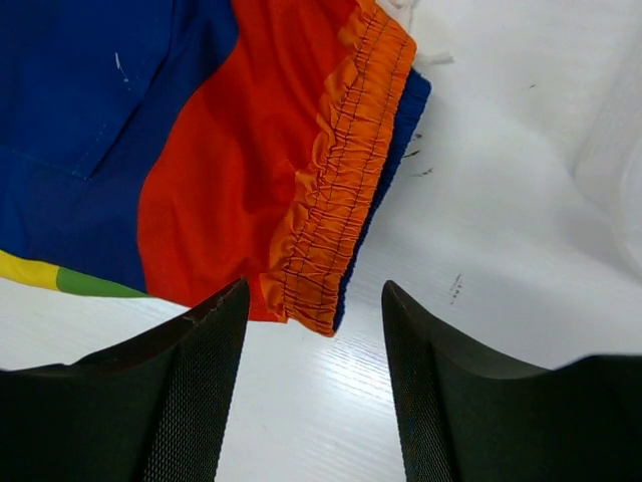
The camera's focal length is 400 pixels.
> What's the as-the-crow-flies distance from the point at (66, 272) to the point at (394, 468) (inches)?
~9.7 in.
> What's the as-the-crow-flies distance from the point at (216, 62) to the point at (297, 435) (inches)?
~9.5 in.
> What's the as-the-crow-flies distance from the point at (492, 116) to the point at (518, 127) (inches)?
~0.7 in.
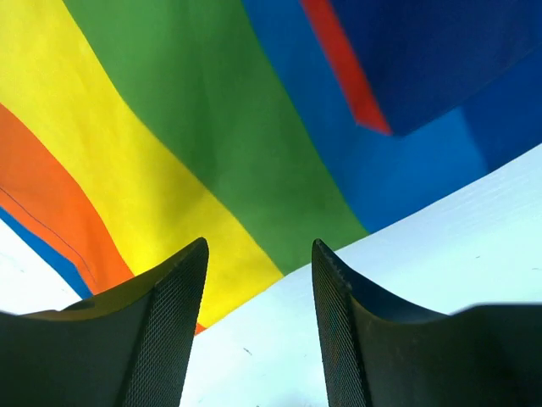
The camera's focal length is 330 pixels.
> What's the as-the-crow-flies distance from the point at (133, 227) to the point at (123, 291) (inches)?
~5.1 in.
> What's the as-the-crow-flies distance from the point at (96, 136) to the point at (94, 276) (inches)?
~4.0 in.
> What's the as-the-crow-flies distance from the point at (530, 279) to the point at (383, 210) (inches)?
~6.2 in.
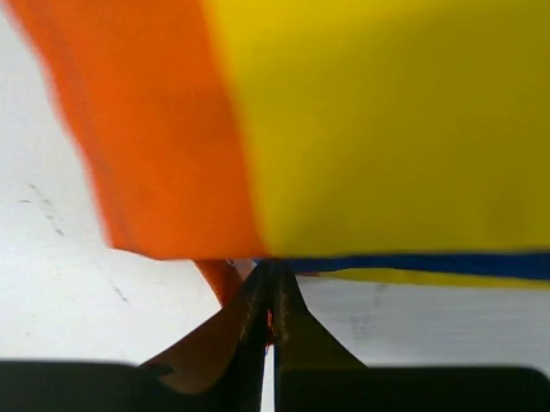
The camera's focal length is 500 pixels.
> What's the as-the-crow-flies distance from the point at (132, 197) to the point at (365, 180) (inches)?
~2.6 in.
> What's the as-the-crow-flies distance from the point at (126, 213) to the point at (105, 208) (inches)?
~0.3 in.
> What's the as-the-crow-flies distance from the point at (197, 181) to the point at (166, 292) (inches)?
~2.1 in.
